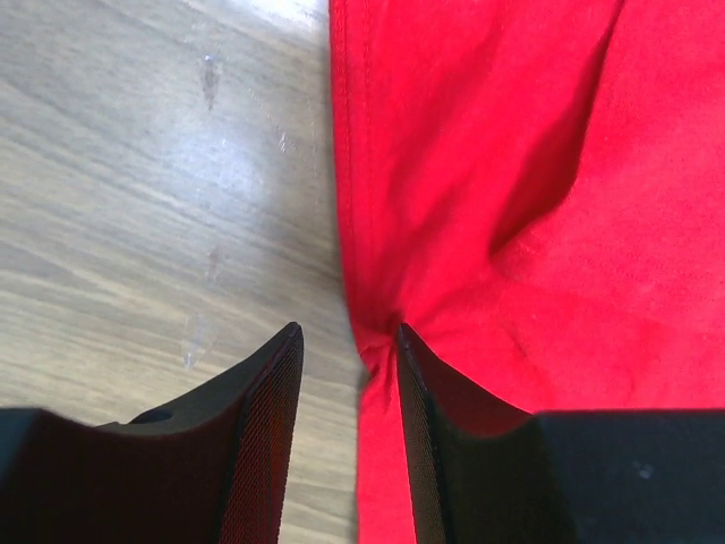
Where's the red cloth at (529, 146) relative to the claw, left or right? right
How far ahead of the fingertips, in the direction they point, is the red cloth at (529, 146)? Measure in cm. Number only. 4.0
